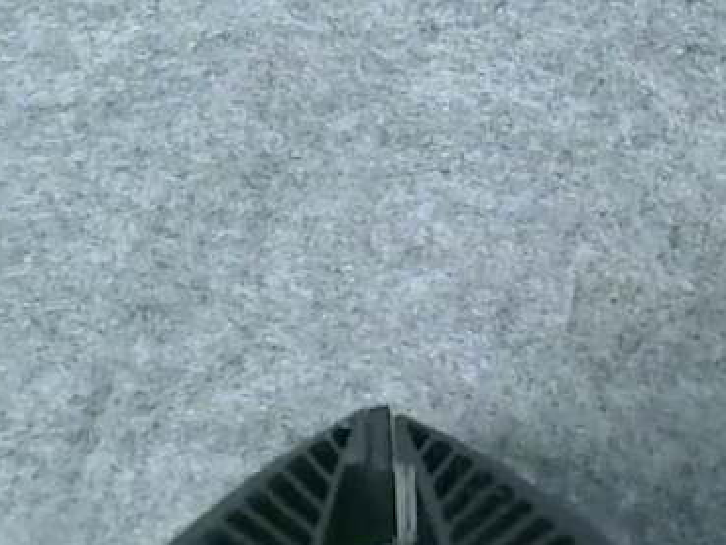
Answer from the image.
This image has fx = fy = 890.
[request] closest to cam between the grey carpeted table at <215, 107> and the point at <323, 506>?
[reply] Closer: the point at <323, 506>
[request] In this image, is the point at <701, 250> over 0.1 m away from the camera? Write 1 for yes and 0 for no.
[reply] 1
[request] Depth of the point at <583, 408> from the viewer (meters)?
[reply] The point at <583, 408> sits about 0.186 m away.
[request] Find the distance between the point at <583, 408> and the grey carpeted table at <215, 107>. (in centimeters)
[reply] Best guess: 11.6 cm.
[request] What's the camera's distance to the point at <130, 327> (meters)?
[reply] Estimated at 0.197 m.
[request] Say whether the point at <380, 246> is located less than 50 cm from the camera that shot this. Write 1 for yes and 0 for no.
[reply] 1
